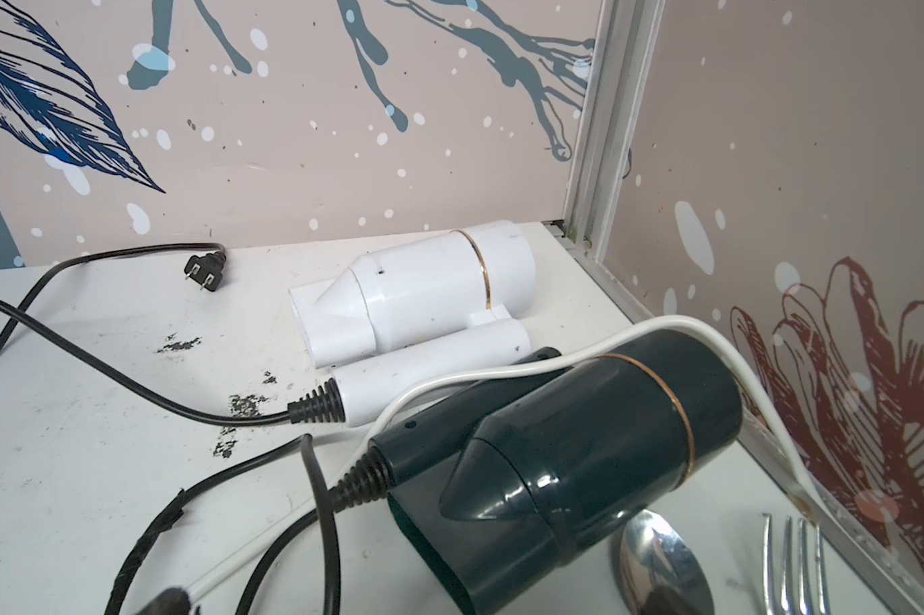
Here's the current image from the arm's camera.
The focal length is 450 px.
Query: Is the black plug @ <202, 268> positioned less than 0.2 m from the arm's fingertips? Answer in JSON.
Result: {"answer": false}
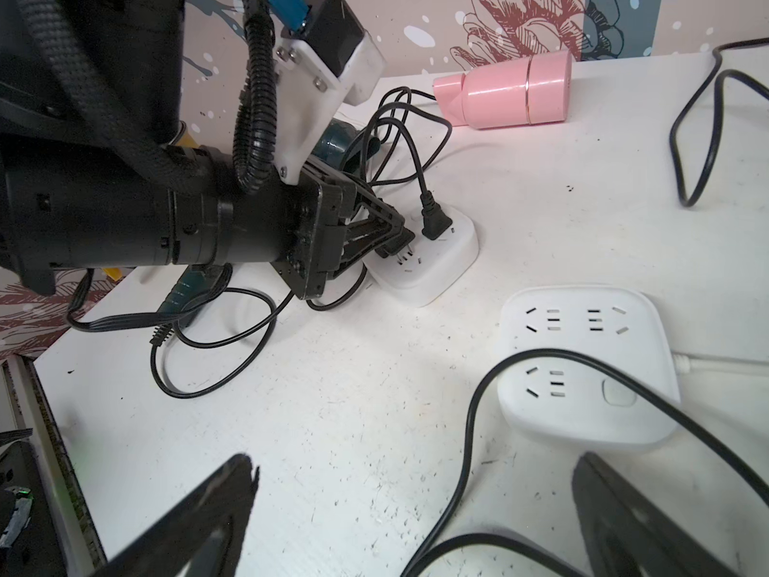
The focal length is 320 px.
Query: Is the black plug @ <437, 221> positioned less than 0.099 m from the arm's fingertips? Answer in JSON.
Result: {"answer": false}
